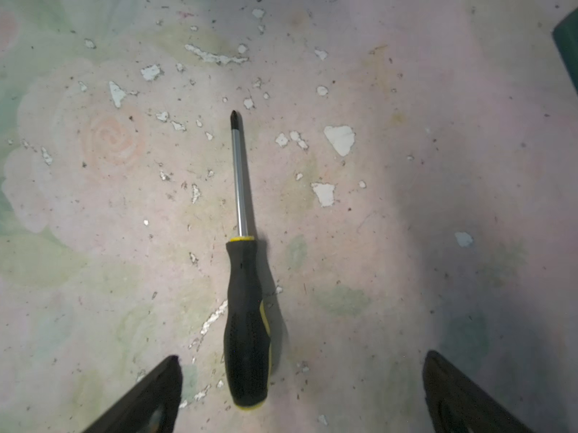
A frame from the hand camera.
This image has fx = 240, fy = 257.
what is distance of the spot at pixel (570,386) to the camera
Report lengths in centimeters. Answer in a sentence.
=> The depth of the spot at pixel (570,386) is 14.8 centimeters.
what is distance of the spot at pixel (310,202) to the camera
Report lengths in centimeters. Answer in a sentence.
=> The depth of the spot at pixel (310,202) is 15.4 centimeters.
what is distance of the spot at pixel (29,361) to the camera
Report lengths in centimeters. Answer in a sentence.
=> The depth of the spot at pixel (29,361) is 14.2 centimeters.
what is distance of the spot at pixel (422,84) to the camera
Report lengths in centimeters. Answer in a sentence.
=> The depth of the spot at pixel (422,84) is 16.3 centimeters.
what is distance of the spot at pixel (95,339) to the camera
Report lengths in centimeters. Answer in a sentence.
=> The depth of the spot at pixel (95,339) is 14.4 centimeters.
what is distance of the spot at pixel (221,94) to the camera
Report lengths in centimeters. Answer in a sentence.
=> The depth of the spot at pixel (221,94) is 15.9 centimeters.
